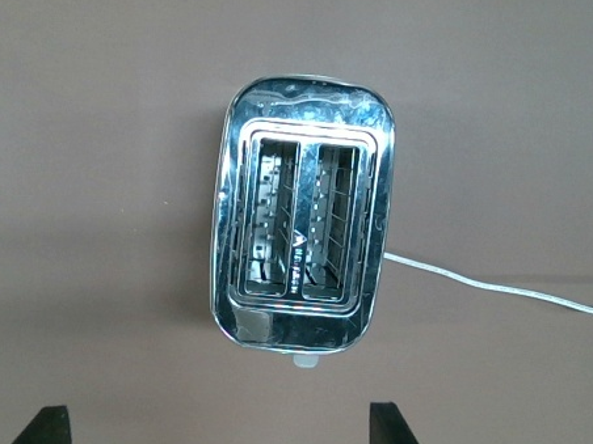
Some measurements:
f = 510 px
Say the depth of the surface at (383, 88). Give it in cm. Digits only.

62.2

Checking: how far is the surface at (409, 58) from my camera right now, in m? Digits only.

0.621

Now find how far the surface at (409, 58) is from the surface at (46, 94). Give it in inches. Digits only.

17.2

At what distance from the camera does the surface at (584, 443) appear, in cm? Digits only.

69.9

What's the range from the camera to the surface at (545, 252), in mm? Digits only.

664

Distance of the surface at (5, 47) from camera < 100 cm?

Yes

